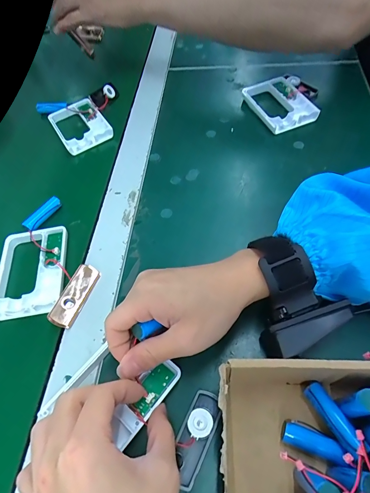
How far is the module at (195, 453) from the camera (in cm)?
22.5
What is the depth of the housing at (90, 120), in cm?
44.5
